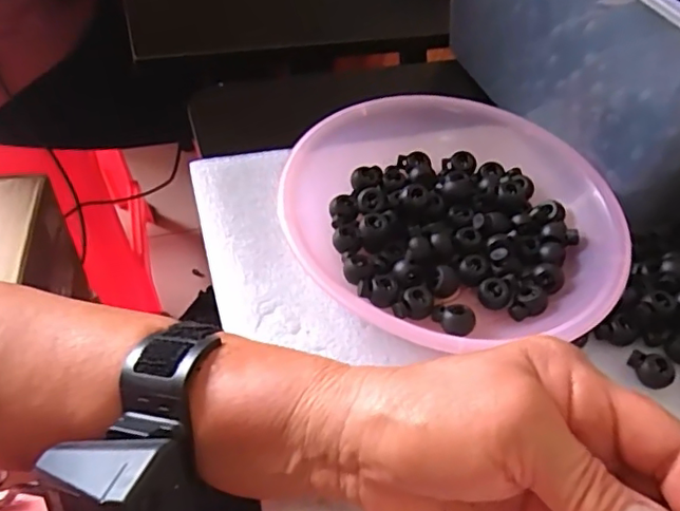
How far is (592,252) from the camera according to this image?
1.139 ft

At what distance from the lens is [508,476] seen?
0.642 ft

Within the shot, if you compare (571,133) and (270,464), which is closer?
(270,464)

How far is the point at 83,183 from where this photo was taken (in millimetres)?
881

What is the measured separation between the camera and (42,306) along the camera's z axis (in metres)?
0.299

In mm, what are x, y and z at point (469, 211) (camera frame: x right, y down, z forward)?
(78, -26, 367)

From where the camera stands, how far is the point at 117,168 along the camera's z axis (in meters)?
1.147

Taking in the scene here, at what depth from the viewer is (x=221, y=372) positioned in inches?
9.91

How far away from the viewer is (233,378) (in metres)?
0.248

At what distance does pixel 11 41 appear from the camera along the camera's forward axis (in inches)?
27.84

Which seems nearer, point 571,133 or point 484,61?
point 571,133

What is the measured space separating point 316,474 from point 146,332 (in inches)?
4.09

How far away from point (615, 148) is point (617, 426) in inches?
8.10

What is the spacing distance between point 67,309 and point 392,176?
20.7cm

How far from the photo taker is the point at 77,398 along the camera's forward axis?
10.50 inches

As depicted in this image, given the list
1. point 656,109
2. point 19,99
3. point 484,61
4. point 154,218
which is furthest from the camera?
point 154,218

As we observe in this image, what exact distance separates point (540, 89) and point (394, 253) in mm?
169

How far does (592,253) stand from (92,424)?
0.275 m

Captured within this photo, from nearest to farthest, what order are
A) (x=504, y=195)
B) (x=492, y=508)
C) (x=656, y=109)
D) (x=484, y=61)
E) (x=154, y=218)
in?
(x=492, y=508), (x=656, y=109), (x=504, y=195), (x=484, y=61), (x=154, y=218)

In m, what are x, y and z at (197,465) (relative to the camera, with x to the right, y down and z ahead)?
(-0.059, 0.087, 0.254)

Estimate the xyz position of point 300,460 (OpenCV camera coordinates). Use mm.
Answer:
(-15, 80, 237)

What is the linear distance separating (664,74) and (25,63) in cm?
69.1
